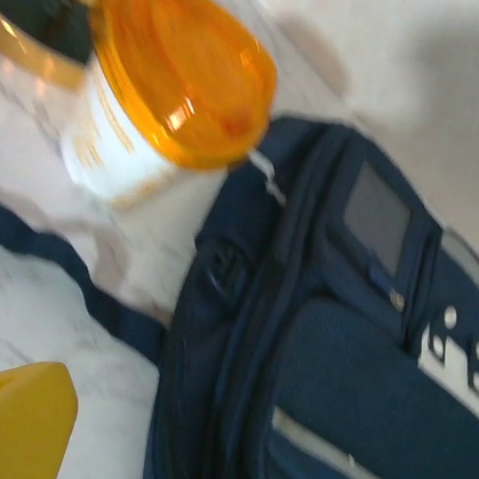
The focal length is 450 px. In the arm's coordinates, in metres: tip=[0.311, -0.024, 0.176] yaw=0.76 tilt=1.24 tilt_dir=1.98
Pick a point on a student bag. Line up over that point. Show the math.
Student bag: at (376, 402)
Spot straight below the gripper: (32, 461)
Gap right in the image ≈ 0.179 m
Gap up in the image ≈ 0.051 m
Image right, in the arm's axes = (cos(yaw), sin(yaw)) = (cos(0.76), sin(0.76)) = (0.725, 0.689)
Image up, in the arm's axes = (-sin(yaw), cos(yaw)) = (-0.689, 0.725)
Move = gap right · image right + gap up · image up = 0.179 · (0.725, 0.689) + 0.051 · (-0.689, 0.725) = (0.095, 0.160) m
Goal = tip + move = (0.311, -0.024) + (0.095, 0.160) = (0.406, 0.136) m
Distance to move = √(0.095² + 0.160²) = 0.186 m
Lined up before moving (within 0.02 m)? 0.186 ≥ 0.02, so no
